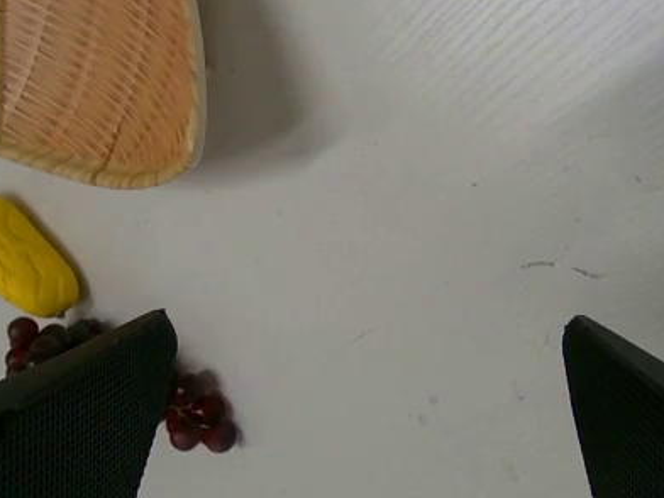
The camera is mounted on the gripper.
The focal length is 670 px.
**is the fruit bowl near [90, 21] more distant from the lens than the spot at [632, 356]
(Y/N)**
Y

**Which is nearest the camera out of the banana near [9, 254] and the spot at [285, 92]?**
spot at [285, 92]

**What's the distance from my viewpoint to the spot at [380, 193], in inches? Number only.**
13

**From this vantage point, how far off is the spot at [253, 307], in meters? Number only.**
0.41

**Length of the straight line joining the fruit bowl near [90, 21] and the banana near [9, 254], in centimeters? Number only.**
19

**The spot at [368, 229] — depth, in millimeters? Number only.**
336

